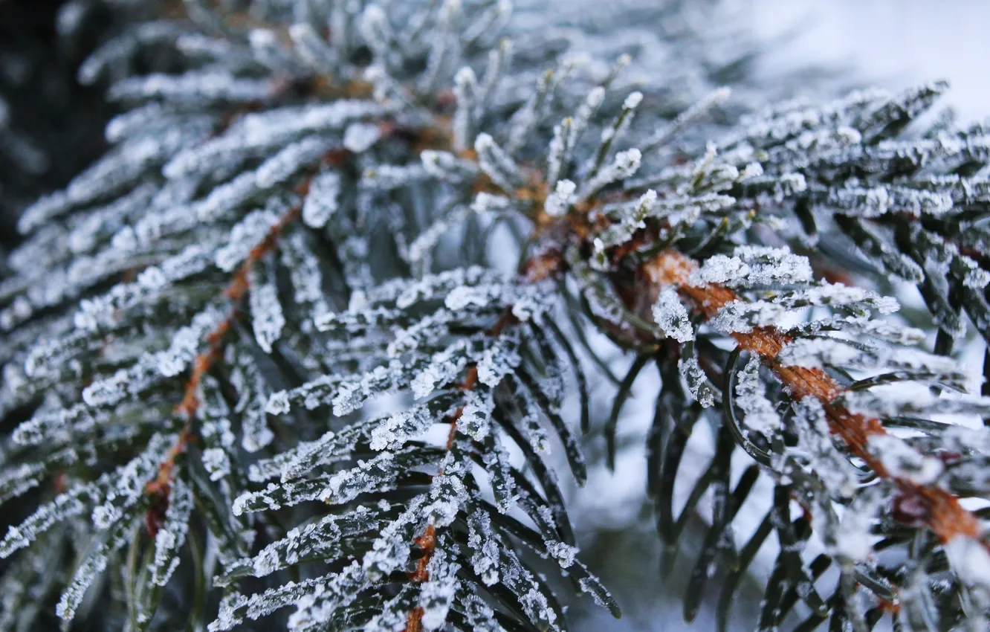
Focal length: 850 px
**How far does the camera sit from the brown twig at x=822, y=389? In inches, please.**
3.0 in, roughly.

**How far from the camera would you say the point at x=151, y=427 is? In inches, please.**
I'd estimate 4.0 in.

**I'd like to know the distance between the brown twig at x=822, y=389 and the point at x=939, y=233. In inches, please.**
About 1.2 in apart.

**Depth of the point at x=92, y=329 from the viewer? In inches, please.**
It's roughly 4.0 in from the lens.

**distance the point at x=151, y=427 and the point at x=92, y=329
In inches, please.**
My estimate is 0.5 in.

